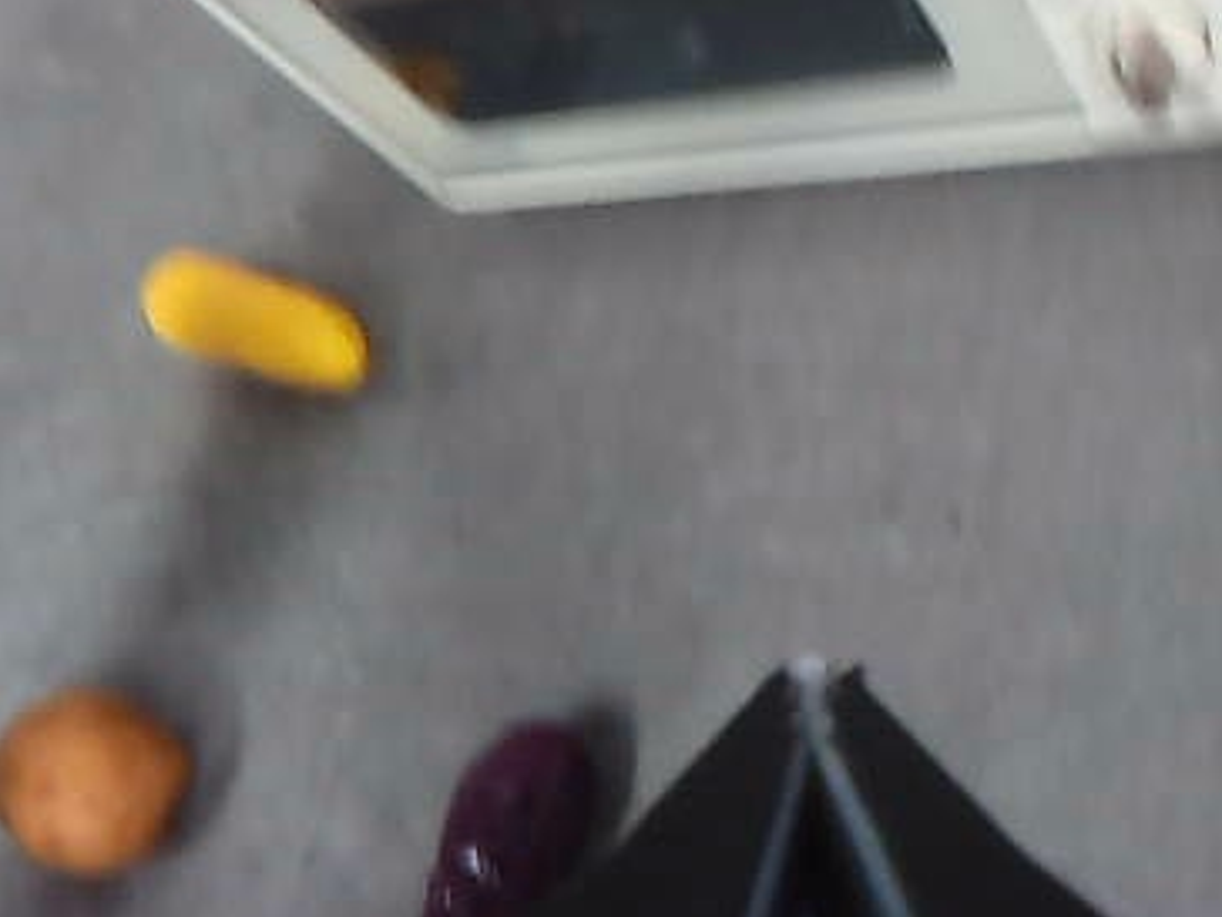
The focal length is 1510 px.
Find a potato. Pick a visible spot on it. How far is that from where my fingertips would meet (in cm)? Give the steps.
Where the fingertips would meet: at (824, 704), depth: about 13.4 cm
Potato: at (85, 777), depth: about 56.8 cm
Forward = object depth - fingertip depth = 56.8 - 13.4 = 43.4 cm
Right of the fingertips: about -27.6 cm
Down from the fingertips: about 11.1 cm
Straight-line distance = sqrt(forward^2 + right^2 + down^2) = sqrt(43.4^2 + (-27.6)^2 + 11.1^2) = 52.6 cm
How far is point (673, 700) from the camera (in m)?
0.53
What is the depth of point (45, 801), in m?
0.57
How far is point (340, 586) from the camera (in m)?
0.62
